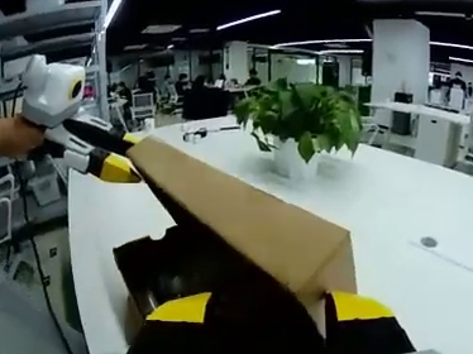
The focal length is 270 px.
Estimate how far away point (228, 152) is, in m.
1.069
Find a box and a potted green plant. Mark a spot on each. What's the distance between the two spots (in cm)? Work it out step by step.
Box: pixel (234, 228), depth ≈ 13.6 cm
Potted green plant: pixel (301, 120), depth ≈ 68.0 cm
Offset in the image plane ≈ 20.5 cm
Depth offset = 68.0 − 13.6 = 54.4 cm
Total distance = √(offset in the image plane² + depth offset²) = √(20.5² + 54.4²) = 58.1 cm
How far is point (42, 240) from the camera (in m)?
1.554
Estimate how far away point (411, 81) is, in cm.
475.2
